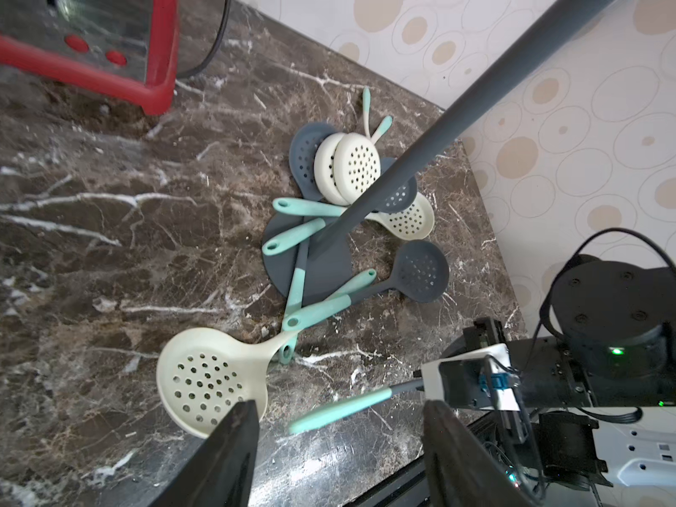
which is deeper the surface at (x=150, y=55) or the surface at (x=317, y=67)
the surface at (x=317, y=67)

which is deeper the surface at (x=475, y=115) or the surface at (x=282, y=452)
the surface at (x=282, y=452)

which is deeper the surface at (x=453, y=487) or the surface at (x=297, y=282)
the surface at (x=297, y=282)

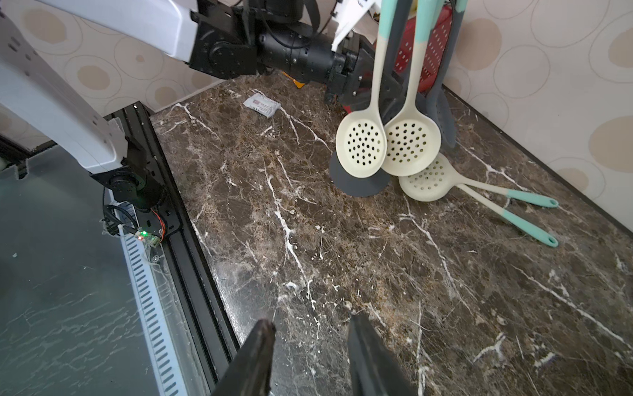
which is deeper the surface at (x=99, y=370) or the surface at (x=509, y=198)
the surface at (x=509, y=198)

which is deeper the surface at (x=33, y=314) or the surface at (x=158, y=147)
the surface at (x=158, y=147)

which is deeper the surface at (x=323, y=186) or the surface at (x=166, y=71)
the surface at (x=166, y=71)

